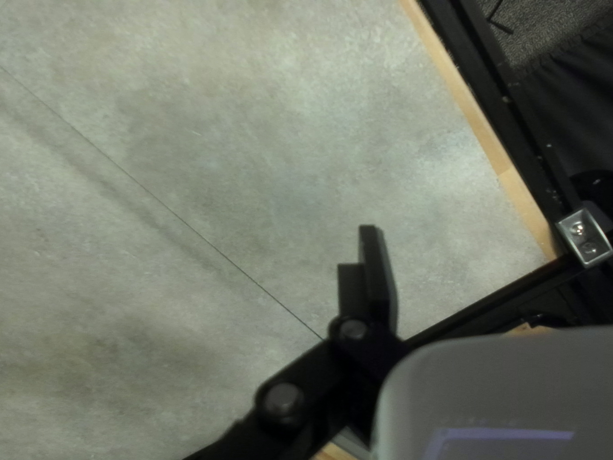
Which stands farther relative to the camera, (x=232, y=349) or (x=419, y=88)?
(x=232, y=349)

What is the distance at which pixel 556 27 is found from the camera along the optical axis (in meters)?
0.94

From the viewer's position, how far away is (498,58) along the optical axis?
0.722ft

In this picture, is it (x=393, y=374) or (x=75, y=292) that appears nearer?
(x=393, y=374)

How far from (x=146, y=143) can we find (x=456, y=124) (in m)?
0.16

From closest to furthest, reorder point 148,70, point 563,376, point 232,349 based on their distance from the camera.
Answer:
point 563,376
point 148,70
point 232,349

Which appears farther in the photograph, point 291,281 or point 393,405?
point 291,281

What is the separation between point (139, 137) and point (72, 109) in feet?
0.11

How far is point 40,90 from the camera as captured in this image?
0.23 metres

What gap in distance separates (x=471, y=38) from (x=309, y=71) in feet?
0.27

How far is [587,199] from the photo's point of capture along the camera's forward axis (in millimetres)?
301

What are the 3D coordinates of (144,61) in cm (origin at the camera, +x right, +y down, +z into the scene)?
(-7.7, -8.0, 22.6)

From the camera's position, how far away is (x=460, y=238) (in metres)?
0.28

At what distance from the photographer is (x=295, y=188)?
0.26 metres

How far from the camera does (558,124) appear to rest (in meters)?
0.83

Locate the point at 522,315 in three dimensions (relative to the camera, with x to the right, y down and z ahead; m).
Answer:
(0.142, 0.057, 0.291)

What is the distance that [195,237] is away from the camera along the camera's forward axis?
283 mm

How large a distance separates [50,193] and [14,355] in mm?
148

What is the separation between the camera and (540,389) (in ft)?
0.23

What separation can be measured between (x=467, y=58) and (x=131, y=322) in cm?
26.9

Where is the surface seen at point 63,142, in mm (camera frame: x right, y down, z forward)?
(-126, -46, 251)

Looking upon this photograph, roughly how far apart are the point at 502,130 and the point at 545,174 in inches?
1.64

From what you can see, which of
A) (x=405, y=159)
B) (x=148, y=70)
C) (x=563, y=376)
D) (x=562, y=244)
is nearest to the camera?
(x=563, y=376)
